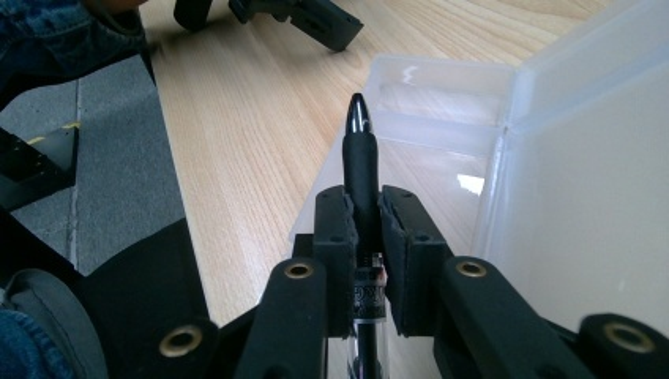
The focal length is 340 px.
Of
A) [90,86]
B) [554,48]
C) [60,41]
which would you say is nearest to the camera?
[554,48]

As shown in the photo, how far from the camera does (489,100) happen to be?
0.595 feet

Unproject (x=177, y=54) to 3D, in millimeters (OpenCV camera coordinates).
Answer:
(-120, -103, 261)

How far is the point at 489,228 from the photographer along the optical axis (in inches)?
5.72

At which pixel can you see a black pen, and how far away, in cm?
(360, 149), 9.8 cm

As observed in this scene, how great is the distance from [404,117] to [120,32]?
0.204 metres

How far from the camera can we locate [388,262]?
3.40 inches

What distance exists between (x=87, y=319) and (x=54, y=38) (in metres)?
0.180

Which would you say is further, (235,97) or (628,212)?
(235,97)

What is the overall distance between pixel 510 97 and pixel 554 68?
0.106 feet

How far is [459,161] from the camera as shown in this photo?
6.49 inches

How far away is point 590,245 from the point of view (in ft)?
0.440

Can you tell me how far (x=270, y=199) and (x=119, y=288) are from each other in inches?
6.53

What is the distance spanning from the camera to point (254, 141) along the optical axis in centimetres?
19.7

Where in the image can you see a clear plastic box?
[441, 87]

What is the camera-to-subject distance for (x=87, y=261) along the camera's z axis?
100.8 cm

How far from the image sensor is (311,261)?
71mm

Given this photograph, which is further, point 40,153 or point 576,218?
point 40,153

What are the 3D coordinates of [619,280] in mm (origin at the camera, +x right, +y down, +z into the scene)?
(105, 34, 126)
